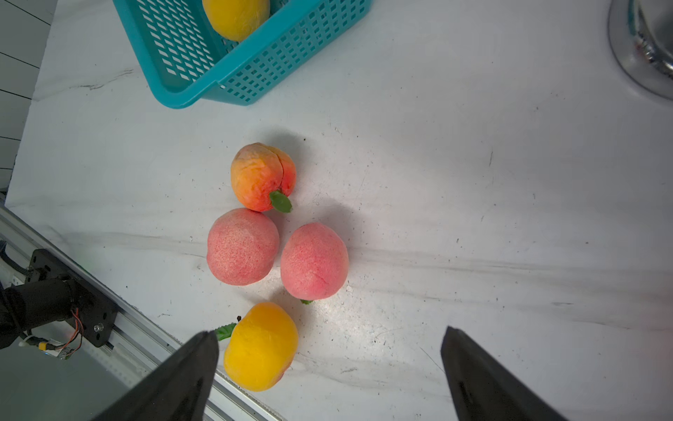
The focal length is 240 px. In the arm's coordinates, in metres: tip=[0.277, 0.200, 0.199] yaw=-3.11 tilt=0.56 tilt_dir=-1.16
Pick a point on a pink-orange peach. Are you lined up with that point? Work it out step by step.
Pink-orange peach: at (244, 240)
Spot straight below the gripper: (364, 267)
Gap right in the picture ≈ -0.114 m
Gap up in the picture ≈ 0.030 m
Picture right, in the arm's axes = (cos(yaw), sin(yaw)) = (cos(-3.11), sin(-3.11)) = (-1.000, -0.032)
Picture up, in the arm's axes = (-sin(yaw), cos(yaw)) = (0.032, -1.000)
Move = gap right · picture right + gap up · picture up = -0.114 · (-1.000, -0.032) + 0.030 · (0.032, -1.000) = (0.115, -0.026) m
Target = tip + move = (0.277, 0.200) + (0.115, -0.026) = (0.392, 0.174) m
Distance to move = √(0.115² + (-0.026)²) = 0.118 m
Lined up (within 0.02 m)? 0.118 ≥ 0.02, so no
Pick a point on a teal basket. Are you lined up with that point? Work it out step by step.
Teal basket: at (195, 65)
Spot straight below the gripper: (364, 267)
Gap right in the picture ≈ -0.188 m
Gap up in the picture ≈ 0.214 m
Picture right, in the arm's axes = (cos(yaw), sin(yaw)) = (cos(-3.11), sin(-3.11)) = (-1.000, -0.032)
Picture up, in the arm's axes = (-sin(yaw), cos(yaw)) = (0.032, -1.000)
Move = gap right · picture right + gap up · picture up = -0.188 · (-1.000, -0.032) + 0.214 · (0.032, -1.000) = (0.195, -0.208) m
Target = tip + move = (0.277, 0.200) + (0.195, -0.208) = (0.472, -0.008) m
Distance to move = √(0.195² + (-0.208)²) = 0.285 m
Lined up (within 0.02 m)? 0.285 ≥ 0.02, so no
